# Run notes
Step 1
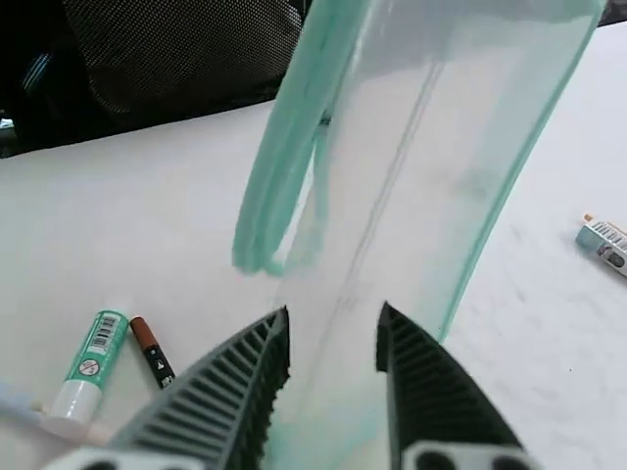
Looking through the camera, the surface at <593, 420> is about 22.0 cm away.
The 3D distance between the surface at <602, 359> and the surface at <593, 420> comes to 3.5 cm.
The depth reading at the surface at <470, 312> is 26.7 cm.
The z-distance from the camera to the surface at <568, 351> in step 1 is 24.5 cm.
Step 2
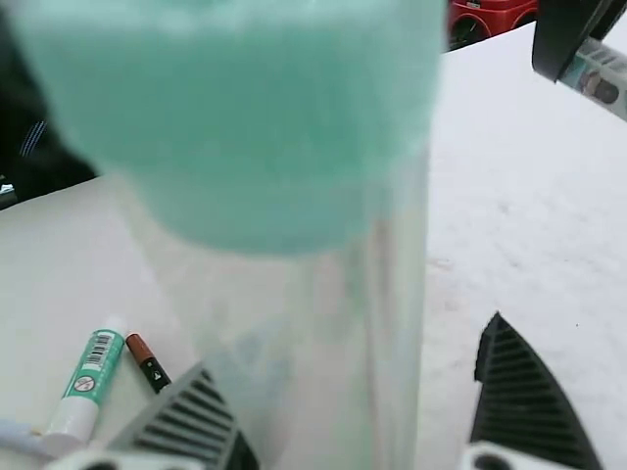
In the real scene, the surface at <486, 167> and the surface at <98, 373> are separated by 29.2 cm, point to point.
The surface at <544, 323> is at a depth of 23.3 cm.
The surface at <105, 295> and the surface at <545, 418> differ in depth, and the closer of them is the surface at <545, 418>.
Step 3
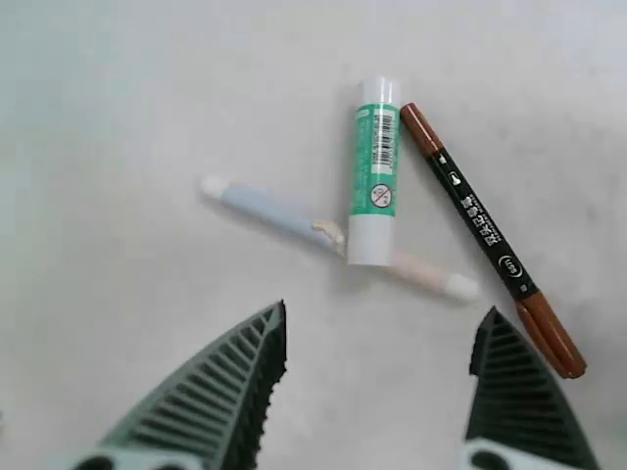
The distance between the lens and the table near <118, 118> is 24.6 cm.
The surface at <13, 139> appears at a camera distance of 26.2 cm.
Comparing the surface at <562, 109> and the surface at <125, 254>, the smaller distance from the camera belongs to the surface at <562, 109>.
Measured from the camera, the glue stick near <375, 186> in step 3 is 20.9 cm away.
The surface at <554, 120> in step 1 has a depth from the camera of 37.3 cm.
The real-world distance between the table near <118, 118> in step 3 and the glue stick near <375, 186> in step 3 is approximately 14.8 cm.
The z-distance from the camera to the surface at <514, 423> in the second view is 6.9 cm.
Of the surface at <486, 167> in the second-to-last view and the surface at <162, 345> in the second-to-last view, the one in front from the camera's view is the surface at <162, 345> in the second-to-last view.
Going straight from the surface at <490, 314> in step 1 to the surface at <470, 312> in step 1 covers 1.1 cm.
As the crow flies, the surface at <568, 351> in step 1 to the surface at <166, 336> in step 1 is 23.3 cm.
